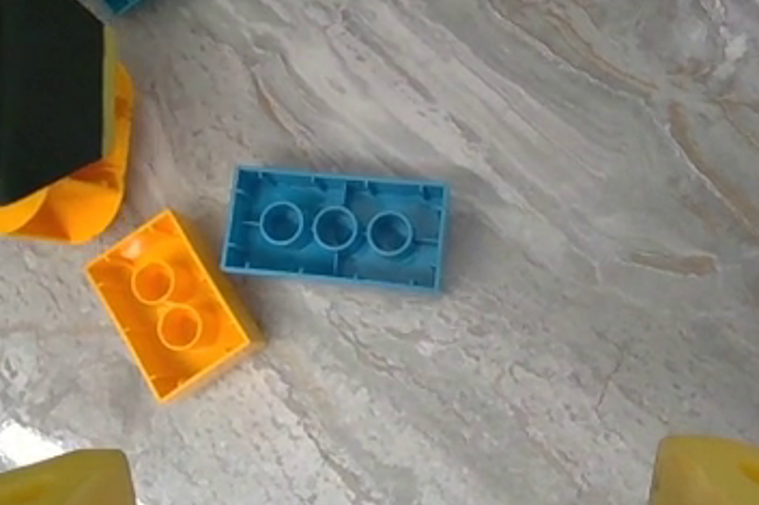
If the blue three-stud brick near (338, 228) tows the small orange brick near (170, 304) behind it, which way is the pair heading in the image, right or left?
right
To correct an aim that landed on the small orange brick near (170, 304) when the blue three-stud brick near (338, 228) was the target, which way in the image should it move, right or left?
right
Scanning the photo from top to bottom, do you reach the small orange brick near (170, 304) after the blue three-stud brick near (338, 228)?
yes
